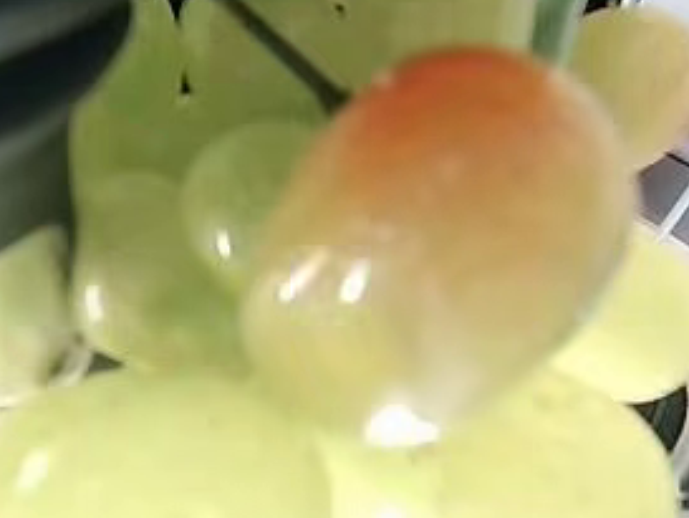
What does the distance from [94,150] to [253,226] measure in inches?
1.25

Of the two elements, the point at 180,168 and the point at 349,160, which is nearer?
the point at 349,160

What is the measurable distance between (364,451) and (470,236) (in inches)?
1.24

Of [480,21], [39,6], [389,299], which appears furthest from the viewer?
[480,21]

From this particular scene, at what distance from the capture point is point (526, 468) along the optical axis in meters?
0.095

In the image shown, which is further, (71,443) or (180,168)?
(180,168)

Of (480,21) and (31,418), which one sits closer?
(31,418)

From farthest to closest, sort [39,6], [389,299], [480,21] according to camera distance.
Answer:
[480,21]
[389,299]
[39,6]

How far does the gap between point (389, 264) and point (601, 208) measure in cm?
2.3

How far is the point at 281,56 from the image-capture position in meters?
0.105

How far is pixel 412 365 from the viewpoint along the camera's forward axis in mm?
77

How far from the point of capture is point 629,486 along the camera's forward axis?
0.099 metres

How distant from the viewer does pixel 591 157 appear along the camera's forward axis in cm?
8.0

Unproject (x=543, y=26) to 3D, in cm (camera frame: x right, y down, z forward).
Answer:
(3.3, -3.9, 13.2)

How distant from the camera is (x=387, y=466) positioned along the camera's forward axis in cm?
9.4

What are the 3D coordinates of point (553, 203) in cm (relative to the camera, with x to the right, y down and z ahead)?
(2.0, -0.5, 7.7)

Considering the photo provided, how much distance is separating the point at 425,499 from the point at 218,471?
25 mm

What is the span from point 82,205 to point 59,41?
0.115 feet

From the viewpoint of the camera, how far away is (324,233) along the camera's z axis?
7.9 cm

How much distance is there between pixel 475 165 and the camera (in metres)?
0.076

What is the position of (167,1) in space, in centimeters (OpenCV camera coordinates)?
(-2.6, -3.7, 11.4)

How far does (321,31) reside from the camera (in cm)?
11.3

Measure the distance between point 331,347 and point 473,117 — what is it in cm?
2.7
